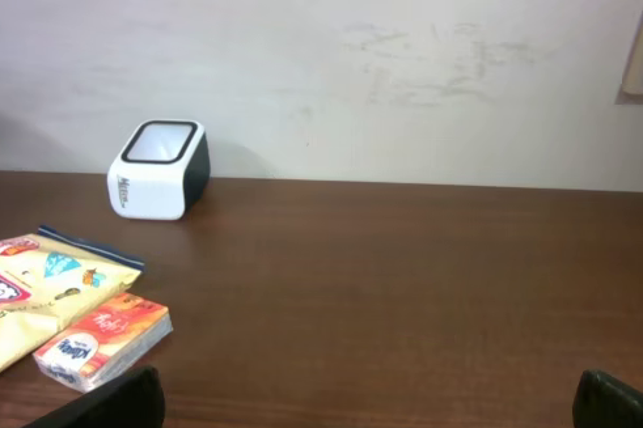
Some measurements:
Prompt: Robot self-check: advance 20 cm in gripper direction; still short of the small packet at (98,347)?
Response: No

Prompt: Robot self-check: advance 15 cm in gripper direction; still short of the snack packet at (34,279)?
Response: Yes

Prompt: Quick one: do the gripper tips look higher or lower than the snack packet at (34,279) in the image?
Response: Lower

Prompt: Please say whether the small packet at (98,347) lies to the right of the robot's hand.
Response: No

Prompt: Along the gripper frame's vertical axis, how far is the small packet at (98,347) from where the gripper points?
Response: Down 12.0 cm

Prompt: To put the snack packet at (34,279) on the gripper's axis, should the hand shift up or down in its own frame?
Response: Down

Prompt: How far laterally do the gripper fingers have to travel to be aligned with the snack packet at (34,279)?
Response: Left 28.3 cm

